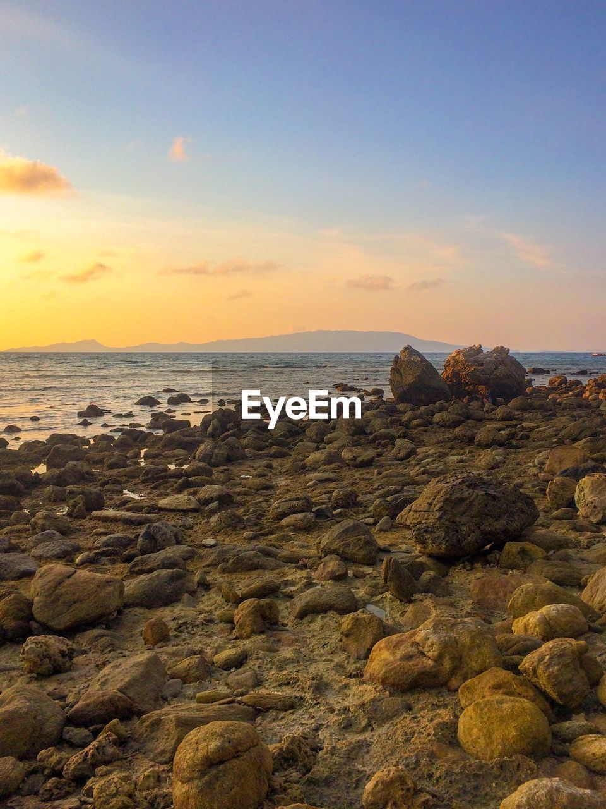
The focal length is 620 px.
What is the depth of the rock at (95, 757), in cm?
354.9
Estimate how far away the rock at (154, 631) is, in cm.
517.2
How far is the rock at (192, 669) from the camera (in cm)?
450.8
